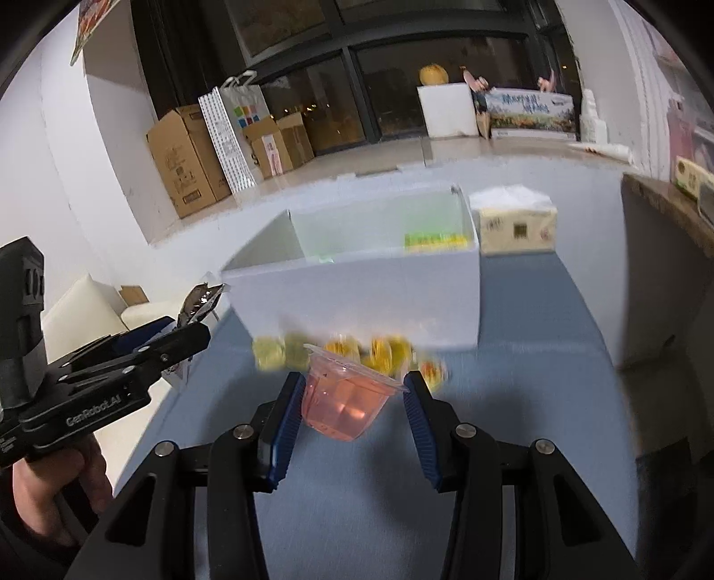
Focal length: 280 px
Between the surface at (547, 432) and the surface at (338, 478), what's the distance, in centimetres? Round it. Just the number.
19

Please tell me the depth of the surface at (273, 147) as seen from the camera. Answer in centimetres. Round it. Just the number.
78

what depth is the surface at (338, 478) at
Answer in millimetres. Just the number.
202

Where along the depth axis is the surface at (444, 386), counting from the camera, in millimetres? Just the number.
246

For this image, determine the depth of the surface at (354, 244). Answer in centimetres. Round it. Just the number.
45

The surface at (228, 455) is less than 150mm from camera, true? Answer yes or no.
Yes.

